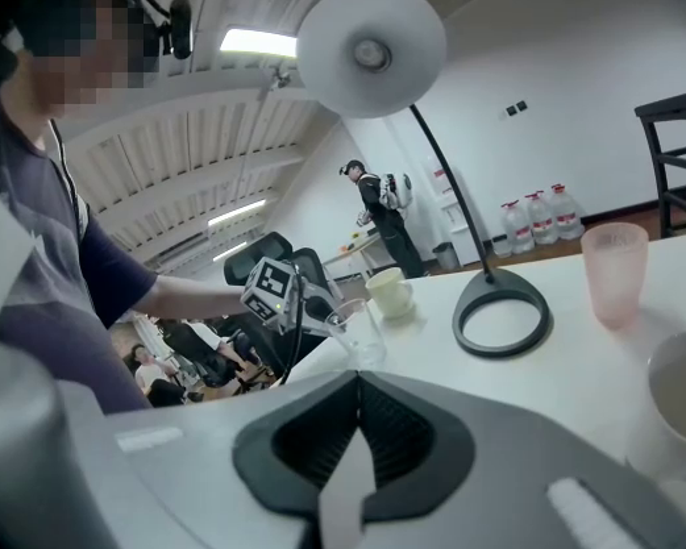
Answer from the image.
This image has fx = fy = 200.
the point at (522, 331) vs the point at (382, 159) nearer = the point at (522, 331)
greater camera distance (the point at (283, 132), the point at (431, 96)) = the point at (283, 132)
the point at (472, 245) camera range = 194 centimeters
